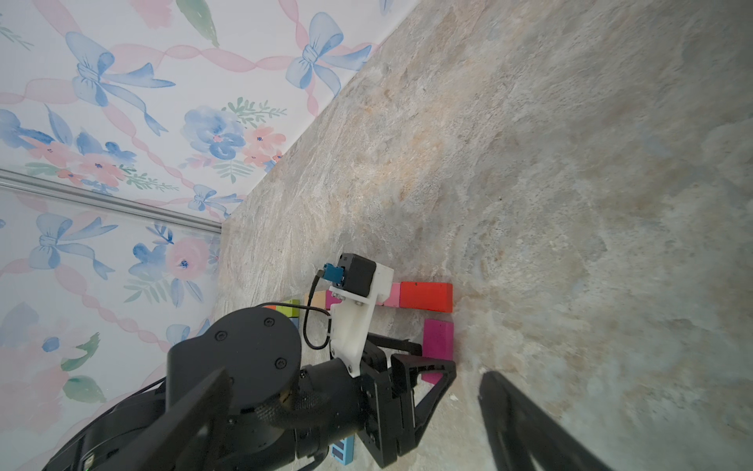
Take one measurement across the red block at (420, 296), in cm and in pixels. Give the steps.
Actual span ≈ 6.5 cm
Edges: (399, 296), (452, 297)
Span in the image = √((452 - 399)² + (297 - 296)²) = 53 px
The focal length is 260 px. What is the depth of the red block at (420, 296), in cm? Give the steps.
Distance = focal length × actual span / span in the image = 260 × 6.5 / 53 = 31.9 cm
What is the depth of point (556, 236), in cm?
24.2
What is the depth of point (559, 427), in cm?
6.6
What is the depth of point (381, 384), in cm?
19.7
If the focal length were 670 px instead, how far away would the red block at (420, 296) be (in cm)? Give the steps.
Distance = focal length × actual span / span in the image = 670 × 6.5 / 53 = 82.2 cm
